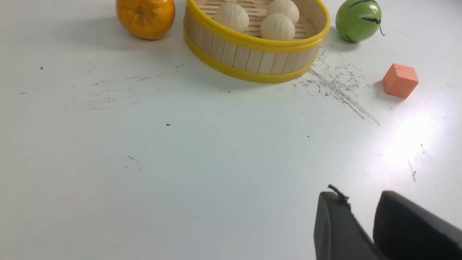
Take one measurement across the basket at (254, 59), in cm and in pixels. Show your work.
Actual size ~ 20.0 cm
Edge pixels: (185, 41), (322, 41)
Size in the image = 322 - 185 = 137 px
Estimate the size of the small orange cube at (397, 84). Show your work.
Actual size ~ 5.1 cm
Edge pixels: (391, 95), (409, 67)
Size in the image = sqrt((409 - 391)**2 + (95 - 67)**2) = 33 px
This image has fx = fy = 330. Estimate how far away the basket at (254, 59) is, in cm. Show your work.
Depth = focal length * actual size / size in the image = 330 * 20.0 / 137 = 48.2 cm
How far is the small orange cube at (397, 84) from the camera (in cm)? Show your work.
Depth = focal length * actual size / size in the image = 330 * 5.1 / 33 = 51.0 cm
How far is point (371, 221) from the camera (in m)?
0.114
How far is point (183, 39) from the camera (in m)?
0.507
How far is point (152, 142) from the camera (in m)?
0.366
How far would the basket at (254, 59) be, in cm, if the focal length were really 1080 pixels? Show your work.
Depth = focal length * actual size / size in the image = 1080 * 20.0 / 137 = 157.7 cm
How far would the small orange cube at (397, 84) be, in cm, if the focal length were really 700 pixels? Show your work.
Depth = focal length * actual size / size in the image = 700 * 5.1 / 33 = 108.2 cm
